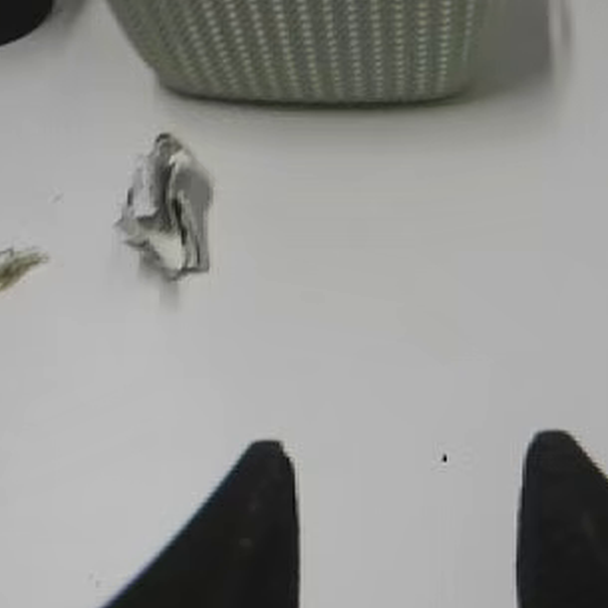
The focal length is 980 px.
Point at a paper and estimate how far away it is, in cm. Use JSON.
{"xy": [168, 198], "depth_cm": 43.8}
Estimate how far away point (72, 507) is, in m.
0.365
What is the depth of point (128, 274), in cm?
43.3
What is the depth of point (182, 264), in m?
0.432
